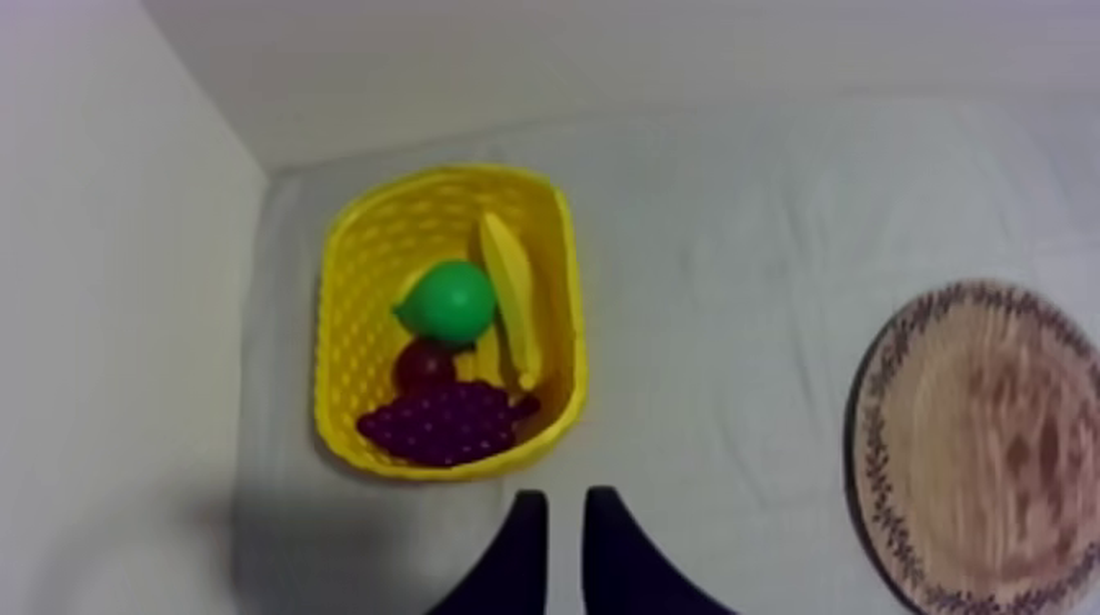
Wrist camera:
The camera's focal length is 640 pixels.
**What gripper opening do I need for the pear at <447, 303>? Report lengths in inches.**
~2.8in

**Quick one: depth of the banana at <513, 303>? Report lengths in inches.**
~19.7in

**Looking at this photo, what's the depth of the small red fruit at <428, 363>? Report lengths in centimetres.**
~49.2cm

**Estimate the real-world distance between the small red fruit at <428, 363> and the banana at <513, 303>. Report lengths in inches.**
~3.2in

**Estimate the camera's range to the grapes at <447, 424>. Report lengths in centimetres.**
~45.0cm

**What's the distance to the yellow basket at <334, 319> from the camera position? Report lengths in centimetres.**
~46.7cm

